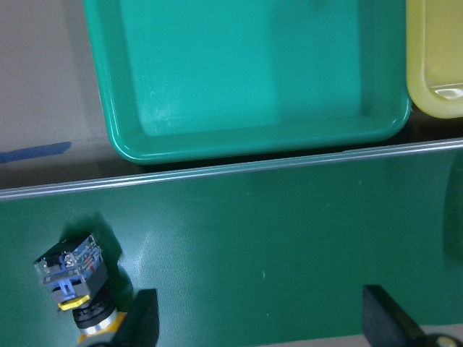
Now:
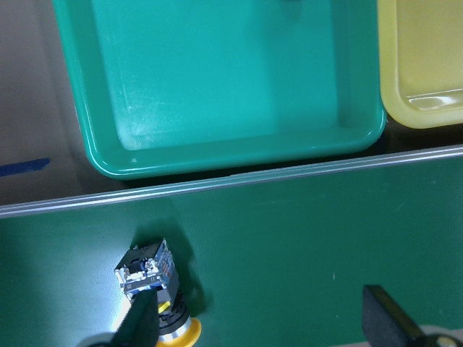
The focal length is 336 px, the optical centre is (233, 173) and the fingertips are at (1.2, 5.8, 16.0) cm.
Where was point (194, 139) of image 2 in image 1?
[215, 126]
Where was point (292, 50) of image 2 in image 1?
[316, 38]
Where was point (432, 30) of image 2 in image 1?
[460, 20]
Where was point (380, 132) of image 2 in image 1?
[405, 121]
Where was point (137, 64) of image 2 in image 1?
[161, 49]
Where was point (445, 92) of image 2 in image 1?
out of view
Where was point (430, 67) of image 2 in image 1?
[457, 58]
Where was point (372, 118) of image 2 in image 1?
[397, 107]
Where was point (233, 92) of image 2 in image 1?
[255, 79]
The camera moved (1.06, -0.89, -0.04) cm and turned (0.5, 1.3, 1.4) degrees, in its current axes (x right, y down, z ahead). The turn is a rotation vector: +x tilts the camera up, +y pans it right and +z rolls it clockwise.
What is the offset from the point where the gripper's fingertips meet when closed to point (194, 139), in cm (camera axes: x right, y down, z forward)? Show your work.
Match in image 1: (215, 126)
Lens distortion: small
With the camera's turn undone = (215, 126) rotated by (-0.5, -1.3, -1.4) degrees = (206, 129)
Shift in x = 206 - 194 = 12 px
Pixels from centre = 206 - 233 = -27 px
Depth = (focal length * move right - pixels from centre * move ahead) / shift = (336 * 1.06 - (-27) * (-0.04)) / 12 = (356.16 - 1.08) / 12 = 355.08 / 12 = 29.6 cm
Right of the camera = (x - centre x) * depth / focal length = (194 - 233) * 29.6 / 336 = -3.4 cm
Down from the camera = (y - centre y) * depth / focal length = (139 - 173) * 29.6 / 336 = -3.0 cm
From the fingertips = (right, down, depth) - fingertips = (-3.4, -3.0, 29.6) - (1.2, 5.8, 16.0) = (-4.6, -8.8, 13.6) cm
Is that point where the fingertips would close? no
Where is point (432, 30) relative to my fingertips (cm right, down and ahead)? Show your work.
Match in image 1: (460, 20)
Lens distortion: small, but the point shifts too little to triangulate reliably
Estimated depth ~ 27.9 cm
Right of the camera = (x - centre x) * depth / focal length = (432 - 233) * 27.9 / 336 = 16.5 cm
Down from the camera = (y - centre y) * depth / focal length = (30 - 173) * 27.9 / 336 = -11.9 cm
From the fingertips = (right, down, depth) - fingertips = (16.5, -11.9, 27.9) - (1.2, 5.8, 16.0) = (15.3, -17.7, 11.9) cm
Is that point where the fingertips would close? no
